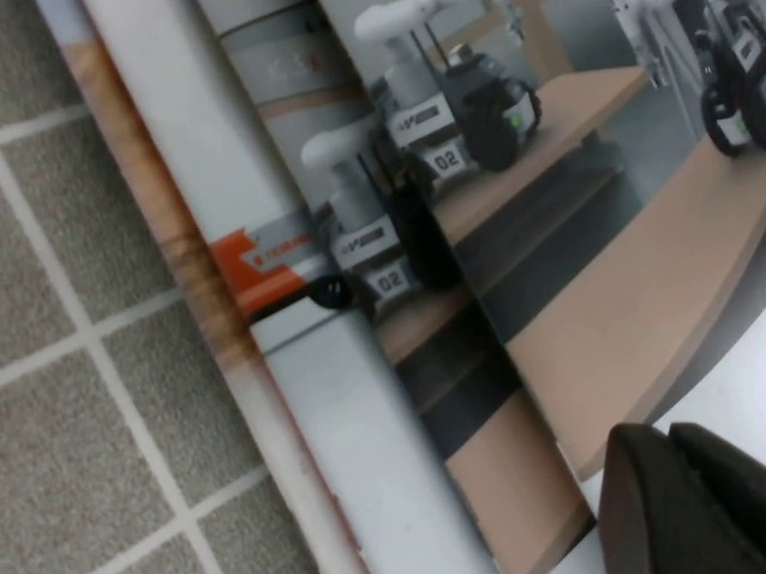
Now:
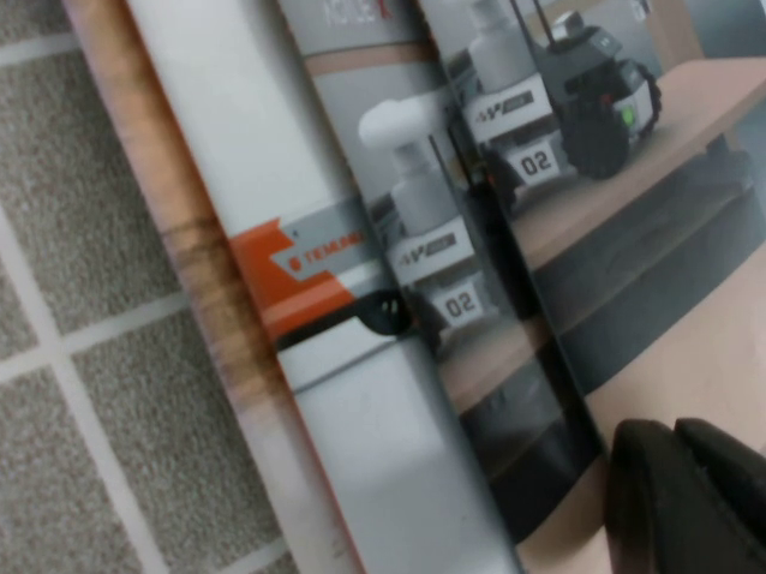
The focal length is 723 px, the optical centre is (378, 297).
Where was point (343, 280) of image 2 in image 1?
[296, 270]
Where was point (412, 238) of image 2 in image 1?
[348, 234]
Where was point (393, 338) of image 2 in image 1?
[337, 310]
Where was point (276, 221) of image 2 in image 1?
[242, 230]
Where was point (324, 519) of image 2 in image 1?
[293, 447]
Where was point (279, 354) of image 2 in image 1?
[250, 327]
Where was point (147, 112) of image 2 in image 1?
[142, 158]
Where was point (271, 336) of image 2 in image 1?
[244, 314]
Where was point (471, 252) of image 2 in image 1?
[397, 241]
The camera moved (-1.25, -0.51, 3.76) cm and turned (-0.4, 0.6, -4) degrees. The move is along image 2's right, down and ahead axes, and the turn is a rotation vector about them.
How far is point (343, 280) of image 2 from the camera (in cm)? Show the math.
Match in image 1: (296, 270)
Lens distortion: small
Corrected for the turn = (296, 270) rotated by (0.4, -0.6, 4) degrees = (291, 259)
Shift in x = 291 - 343 = -52 px
Pixels from centre = 291 - 378 = -87 px
Depth = (focal length * move right - pixels from centre * move ahead) / shift = (723 * (-1.25) - (-87) * 3.76) / (-52) = (-903.75 - (-327.12)) / (-52) = -576.63 / (-52) = 11.1 cm
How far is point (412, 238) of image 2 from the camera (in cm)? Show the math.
Match in image 1: (348, 234)
Lens distortion: small
Corrected for the turn = (348, 234) rotated by (0.4, -0.6, 4) degrees = (345, 227)
Shift in x = 345 - 412 = -67 px
Pixels from centre = 345 - 378 = -33 px
Depth = (focal length * move right - pixels from centre * move ahead) / shift = (723 * (-1.25) - (-33) * 3.76) / (-67) = (-903.75 - (-124.08)) / (-67) = -779.67 / (-67) = 11.6 cm
